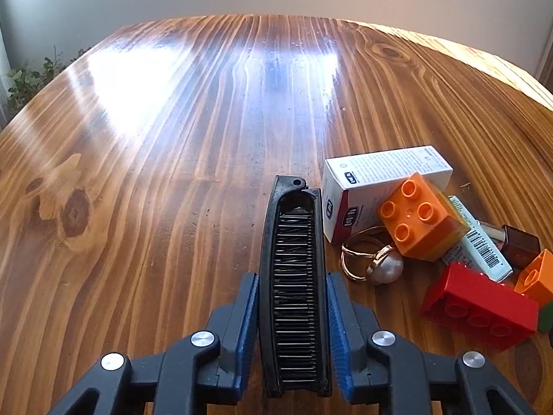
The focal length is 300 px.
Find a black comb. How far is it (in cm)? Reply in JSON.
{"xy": [292, 306], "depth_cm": 11.0}
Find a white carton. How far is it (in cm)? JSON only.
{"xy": [355, 184], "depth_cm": 14.6}
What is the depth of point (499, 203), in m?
0.212
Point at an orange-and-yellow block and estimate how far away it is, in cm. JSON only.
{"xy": [421, 219], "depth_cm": 13.4}
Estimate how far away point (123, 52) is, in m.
0.398
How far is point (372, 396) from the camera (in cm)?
6.5
